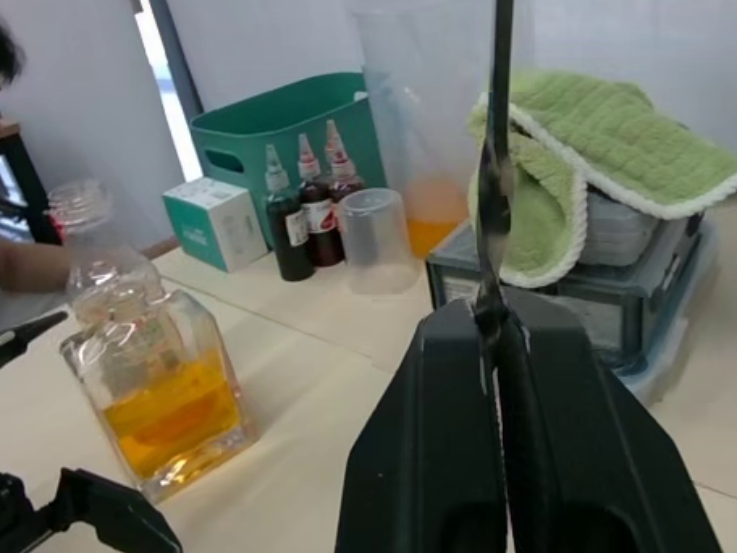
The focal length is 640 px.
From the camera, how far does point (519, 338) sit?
76mm

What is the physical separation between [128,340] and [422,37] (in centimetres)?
34.7

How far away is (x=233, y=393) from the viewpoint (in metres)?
0.44

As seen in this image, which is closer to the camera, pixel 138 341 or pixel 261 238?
pixel 138 341

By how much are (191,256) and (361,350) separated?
0.31 m

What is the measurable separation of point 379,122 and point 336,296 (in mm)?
182

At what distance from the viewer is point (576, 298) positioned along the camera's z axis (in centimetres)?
43.0

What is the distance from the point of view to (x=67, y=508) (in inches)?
12.87

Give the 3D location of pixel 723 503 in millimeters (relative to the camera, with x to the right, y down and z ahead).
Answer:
(210, 135, 357)

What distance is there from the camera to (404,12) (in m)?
0.54

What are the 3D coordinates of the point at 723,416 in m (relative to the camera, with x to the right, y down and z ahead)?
(0.243, 0.096, 0.412)

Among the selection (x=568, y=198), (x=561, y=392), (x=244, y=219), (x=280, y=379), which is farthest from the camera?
(x=244, y=219)

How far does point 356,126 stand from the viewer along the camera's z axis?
73.1cm

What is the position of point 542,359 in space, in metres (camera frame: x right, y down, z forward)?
(0.020, 0.010, 0.072)

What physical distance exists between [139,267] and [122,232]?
27 millimetres

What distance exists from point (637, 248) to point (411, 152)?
270mm

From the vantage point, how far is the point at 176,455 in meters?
0.44

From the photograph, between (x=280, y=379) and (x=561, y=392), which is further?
(x=280, y=379)

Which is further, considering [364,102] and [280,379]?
[364,102]

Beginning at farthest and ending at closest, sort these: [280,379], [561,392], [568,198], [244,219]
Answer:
1. [244,219]
2. [280,379]
3. [568,198]
4. [561,392]

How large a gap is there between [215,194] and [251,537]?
1.353 ft

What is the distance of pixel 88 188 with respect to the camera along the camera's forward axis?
0.43 m

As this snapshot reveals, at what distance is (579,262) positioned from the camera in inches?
16.95
